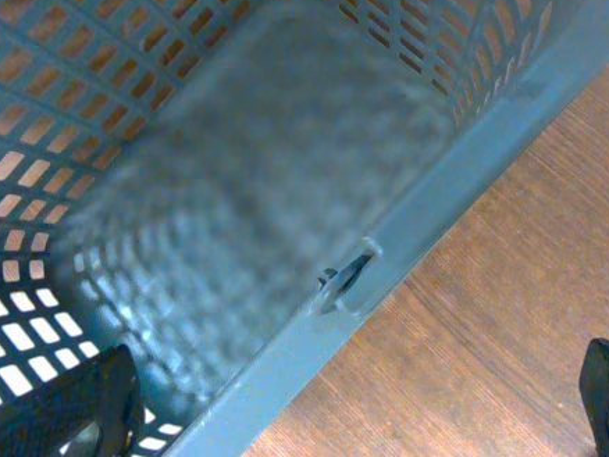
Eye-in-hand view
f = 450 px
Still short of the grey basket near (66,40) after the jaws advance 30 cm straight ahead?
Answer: No
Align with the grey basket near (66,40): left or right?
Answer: I'd say left.
